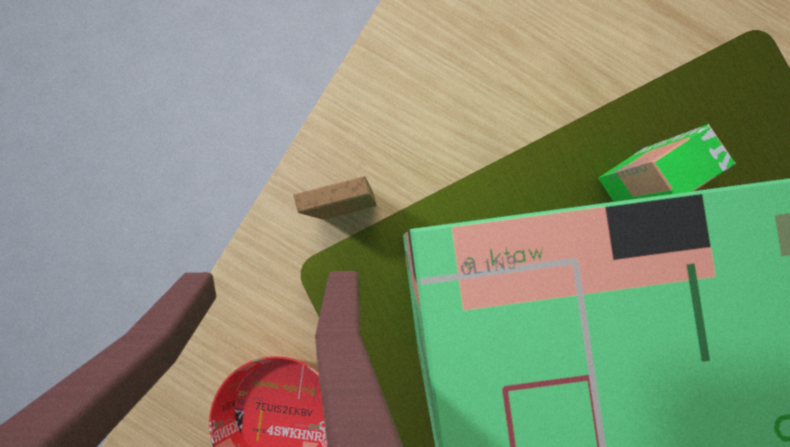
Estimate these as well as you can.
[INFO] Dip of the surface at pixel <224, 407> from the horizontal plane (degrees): 73 deg
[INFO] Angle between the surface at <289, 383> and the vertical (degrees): 90 deg
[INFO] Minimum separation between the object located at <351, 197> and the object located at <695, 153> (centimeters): 13.8cm
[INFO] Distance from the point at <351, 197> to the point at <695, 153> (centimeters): 16.8cm
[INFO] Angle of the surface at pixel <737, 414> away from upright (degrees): 90 deg
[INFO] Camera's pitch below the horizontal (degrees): 88 deg
